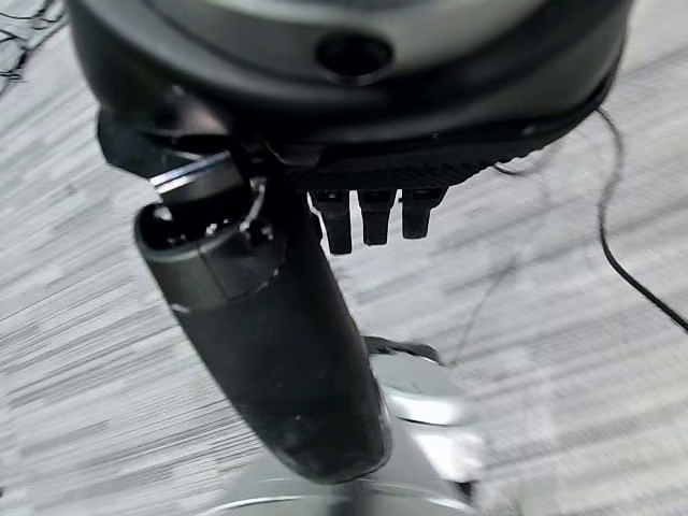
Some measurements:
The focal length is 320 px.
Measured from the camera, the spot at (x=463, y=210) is 60.4 cm away.
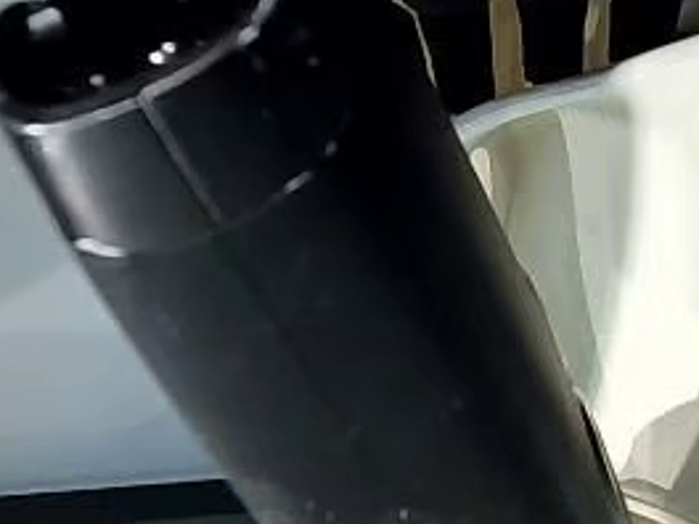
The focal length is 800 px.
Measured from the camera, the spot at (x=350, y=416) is 6.9 cm away.
